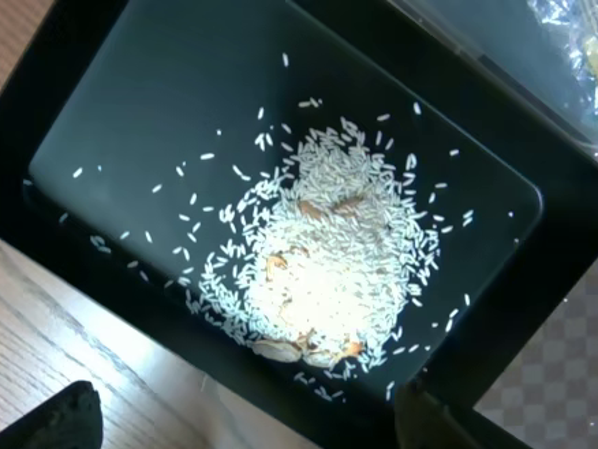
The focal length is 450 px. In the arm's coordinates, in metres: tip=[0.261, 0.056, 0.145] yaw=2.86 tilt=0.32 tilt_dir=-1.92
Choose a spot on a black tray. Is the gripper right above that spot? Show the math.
Black tray: pixel (184, 73)
Spot straight below the gripper: (237, 270)
Offset right in the picture ≈ -0.028 m
Offset up in the picture ≈ 0.105 m
Picture right, in the arm's axes = (cos(yaw), sin(yaw)) = (cos(2.86), sin(2.86)) = (-0.961, 0.278)
Picture up, in the arm's axes = (-sin(yaw), cos(yaw)) = (-0.278, -0.961)
Move = offset right × picture right + offset up × picture up = -0.028 × (-0.961, 0.278) + 0.105 × (-0.278, -0.961) = (-0.002, -0.109) m
Goal = tip + move = (0.261, 0.056) + (-0.002, -0.109) = (0.259, -0.053) m
Length of the move = √((-0.002)² + (-0.109)²) = 0.109 m
Lined up (within 0.02 m)? 0.109 ≥ 0.02, so no
